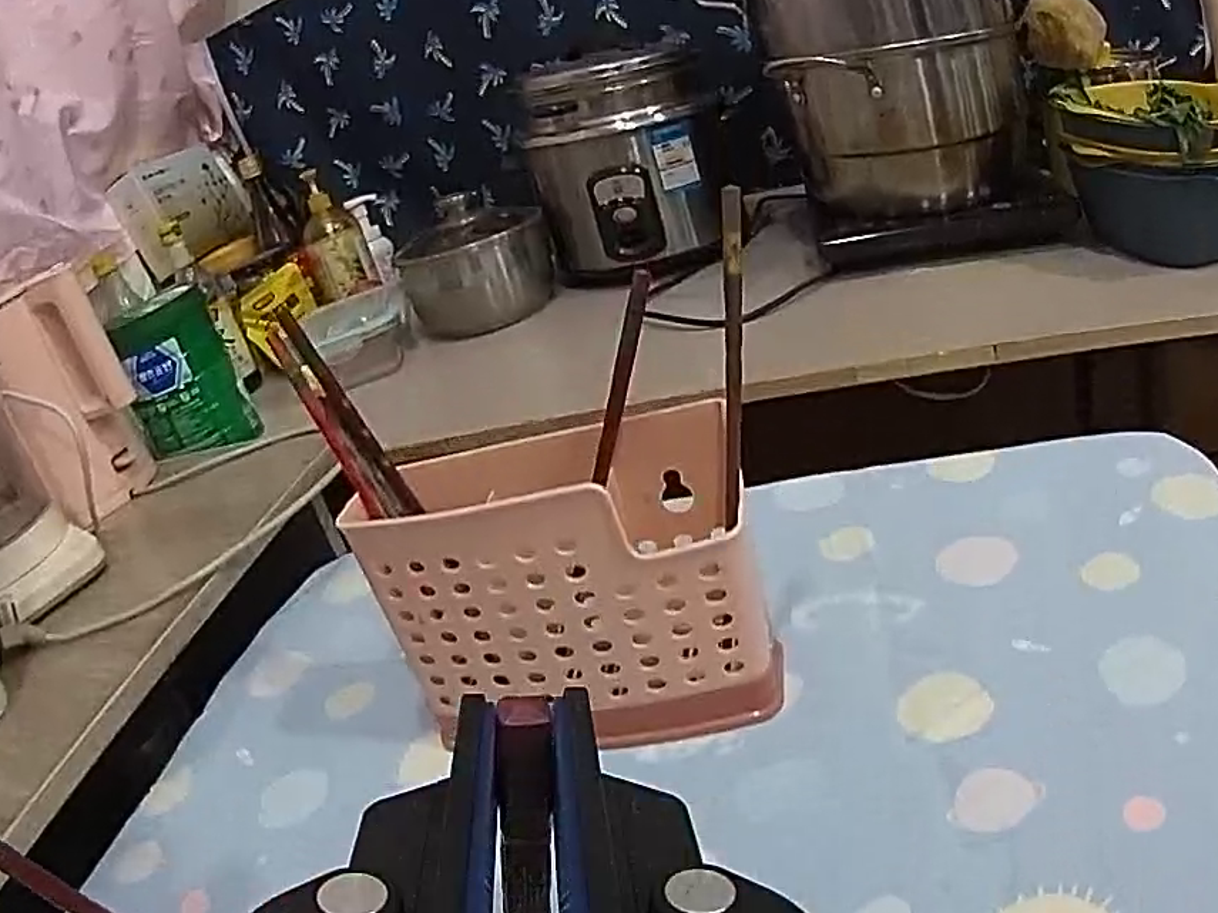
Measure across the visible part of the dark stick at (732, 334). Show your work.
Physical span ≈ 15.2 cm
Endpoints: (732, 185), (732, 529)
Span in the image = 529 - 185 = 344 px
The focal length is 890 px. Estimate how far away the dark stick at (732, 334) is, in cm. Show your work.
Distance = focal length × physical span / span in the image = 890 × 15.2 / 344 = 39.3 cm
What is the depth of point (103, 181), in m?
1.090
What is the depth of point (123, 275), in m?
1.107
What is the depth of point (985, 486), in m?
0.507
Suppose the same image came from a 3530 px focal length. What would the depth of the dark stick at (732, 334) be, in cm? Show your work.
Distance = focal length × physical span / span in the image = 3530 × 15.2 / 344 = 156.0 cm
